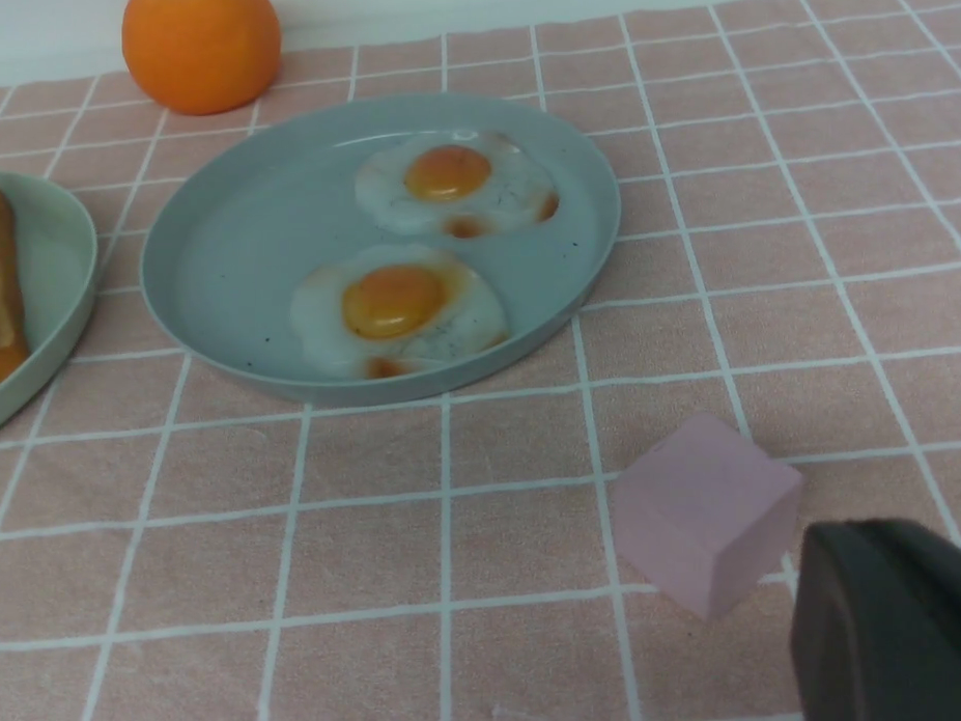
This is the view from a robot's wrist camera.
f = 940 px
(1) Let me know whether the pale pink block at (707, 496) exceeds 0.08m in width. (Y/N)
Solution: N
(2) How far away from the viewer does the pale pink block at (707, 496) sit? I need it in meters. Leave out the unit.
Solution: 0.235
(3) For the log: distance between the plate at (260, 219) and the pale pink block at (707, 496)? I need it in meters. Leave out the unit.
Solution: 0.245
(4) What's the depth to the plate at (260, 219)? I need it in meters. Leave out the unit.
Solution: 0.401
(5) What's the range from the camera to the fried egg at (458, 185)? I need it in meters. Leave out the unit.
Solution: 0.392
